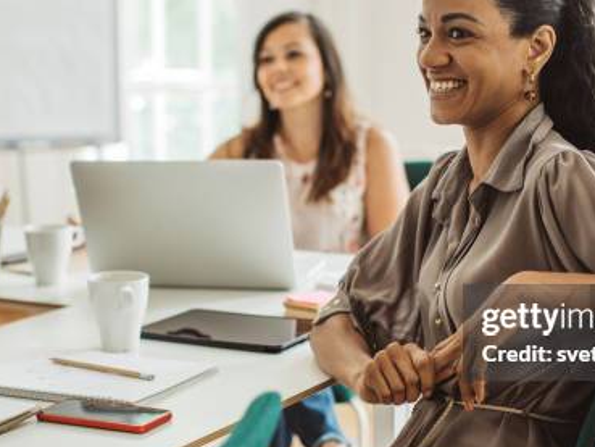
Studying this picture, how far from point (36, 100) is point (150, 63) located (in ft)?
2.88

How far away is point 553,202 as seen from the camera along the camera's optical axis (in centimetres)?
144

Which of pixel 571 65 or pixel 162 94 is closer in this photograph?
pixel 571 65

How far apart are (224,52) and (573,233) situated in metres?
3.59

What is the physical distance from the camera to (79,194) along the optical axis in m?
2.13

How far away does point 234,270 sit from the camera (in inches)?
84.7

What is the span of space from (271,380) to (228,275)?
0.58 m

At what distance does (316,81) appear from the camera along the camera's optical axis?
295 centimetres

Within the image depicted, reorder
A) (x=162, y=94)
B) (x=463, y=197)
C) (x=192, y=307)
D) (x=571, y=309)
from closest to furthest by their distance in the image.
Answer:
(x=571, y=309) < (x=463, y=197) < (x=192, y=307) < (x=162, y=94)

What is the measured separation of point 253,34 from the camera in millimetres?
4366

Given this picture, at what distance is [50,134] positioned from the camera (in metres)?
4.31

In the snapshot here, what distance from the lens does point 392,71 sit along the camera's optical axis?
13.5 feet

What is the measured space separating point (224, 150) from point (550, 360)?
1.70 meters

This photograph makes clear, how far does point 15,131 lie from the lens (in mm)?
4240

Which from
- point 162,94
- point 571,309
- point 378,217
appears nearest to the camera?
point 571,309

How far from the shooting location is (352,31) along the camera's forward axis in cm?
411

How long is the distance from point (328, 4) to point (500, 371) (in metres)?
2.89

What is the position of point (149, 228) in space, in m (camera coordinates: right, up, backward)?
(-0.26, -0.01, -2.12)

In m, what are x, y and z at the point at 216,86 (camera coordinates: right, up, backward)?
(-0.33, 0.56, -4.86)

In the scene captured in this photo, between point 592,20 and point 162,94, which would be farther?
point 162,94

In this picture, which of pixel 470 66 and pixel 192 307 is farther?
pixel 192 307

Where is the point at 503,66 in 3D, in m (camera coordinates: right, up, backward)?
(0.27, 0.21, -1.56)

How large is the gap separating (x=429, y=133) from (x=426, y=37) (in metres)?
2.46
